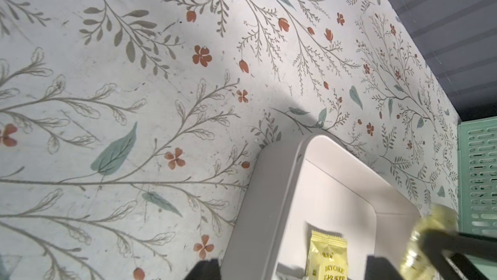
Operator: Direction in the image for moving the white storage box seen at (312, 187) to the pale yellow packet seen at (326, 267)? Choose up or down.
(A) down
(B) up
Robot: (A)
Operator: which side of the image does the pale yellow packet seen at (326, 267) need to move toward to line up with the gripper?
(A) right
(B) left
Robot: (B)
Operator: In this photo, is the white storage box seen at (312, 187) on the right or the left side of the gripper?
(A) left
(B) right
Robot: (B)
Operator: Say the robot moves its gripper 10cm forward in the direction it's pointing. Would the fingertips end up past where they'd be level with the white storage box seen at (312, 187)?
(A) No
(B) Yes
Robot: (A)
